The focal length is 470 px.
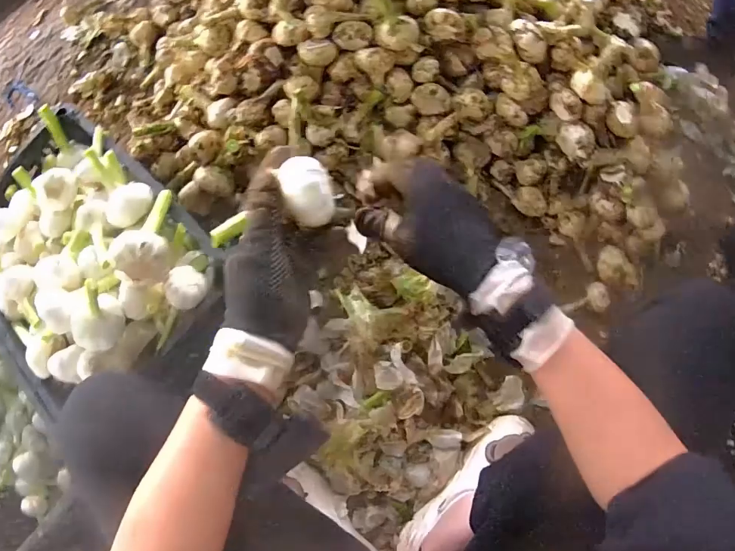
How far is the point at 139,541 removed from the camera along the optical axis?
256 mm

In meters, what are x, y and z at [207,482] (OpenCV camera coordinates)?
(-0.106, 0.140, 0.280)

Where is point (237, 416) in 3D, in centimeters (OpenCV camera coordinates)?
(-8.7, 9.5, 29.5)

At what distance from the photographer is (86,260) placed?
48.1 centimetres

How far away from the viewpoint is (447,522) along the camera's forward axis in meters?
0.526

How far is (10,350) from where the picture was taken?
488 mm

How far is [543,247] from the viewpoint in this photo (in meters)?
0.724

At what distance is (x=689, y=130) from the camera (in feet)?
2.381

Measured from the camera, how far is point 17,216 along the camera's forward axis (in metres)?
0.533

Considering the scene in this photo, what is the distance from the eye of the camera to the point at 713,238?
0.705 metres

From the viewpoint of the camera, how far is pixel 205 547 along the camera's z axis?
0.275 metres
